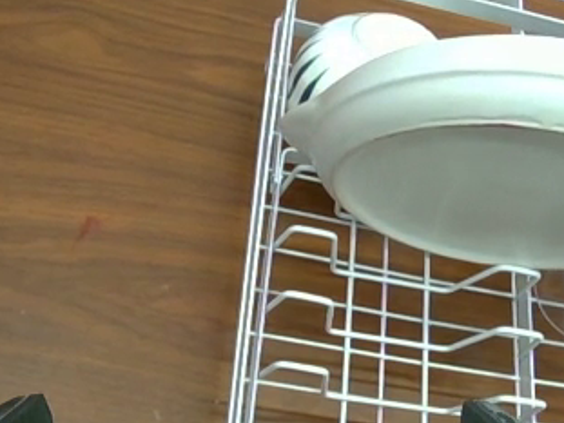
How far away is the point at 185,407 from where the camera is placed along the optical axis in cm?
40.5

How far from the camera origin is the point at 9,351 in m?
0.401

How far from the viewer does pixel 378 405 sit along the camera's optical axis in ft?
1.395

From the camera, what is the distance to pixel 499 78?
0.256 metres

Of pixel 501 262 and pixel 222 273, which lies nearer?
pixel 501 262

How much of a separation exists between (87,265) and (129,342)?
0.180ft

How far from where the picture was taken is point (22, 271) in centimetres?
42.4

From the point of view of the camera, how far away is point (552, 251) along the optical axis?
357 millimetres

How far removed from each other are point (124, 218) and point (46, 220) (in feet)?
0.155

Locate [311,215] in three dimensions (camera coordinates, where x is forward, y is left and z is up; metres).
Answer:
(0.472, -0.019, -0.003)

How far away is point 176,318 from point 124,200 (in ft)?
0.281

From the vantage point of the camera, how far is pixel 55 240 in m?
0.437

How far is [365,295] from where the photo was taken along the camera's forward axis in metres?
0.457

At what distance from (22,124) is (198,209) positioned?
0.414ft

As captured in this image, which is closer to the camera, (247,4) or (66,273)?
(66,273)

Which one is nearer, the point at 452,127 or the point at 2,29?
the point at 452,127

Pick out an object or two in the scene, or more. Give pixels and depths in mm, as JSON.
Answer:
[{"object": "cream plate", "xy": [515, 166], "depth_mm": 295}]

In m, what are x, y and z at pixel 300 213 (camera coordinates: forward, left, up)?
(0.471, -0.012, -0.002)
